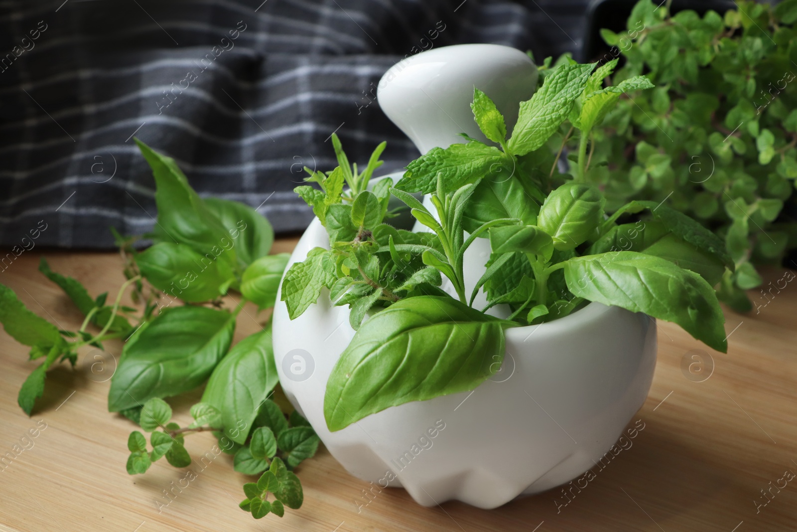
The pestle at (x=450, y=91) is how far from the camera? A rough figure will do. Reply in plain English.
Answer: The range from the camera to the pestle at (x=450, y=91) is 29 cm.
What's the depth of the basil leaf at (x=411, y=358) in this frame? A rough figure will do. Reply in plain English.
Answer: The distance from the camera to the basil leaf at (x=411, y=358) comes out to 24 cm.
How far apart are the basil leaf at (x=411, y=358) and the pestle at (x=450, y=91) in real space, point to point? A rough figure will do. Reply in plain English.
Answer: The pestle at (x=450, y=91) lies at a distance from the basil leaf at (x=411, y=358) of about 8 cm.
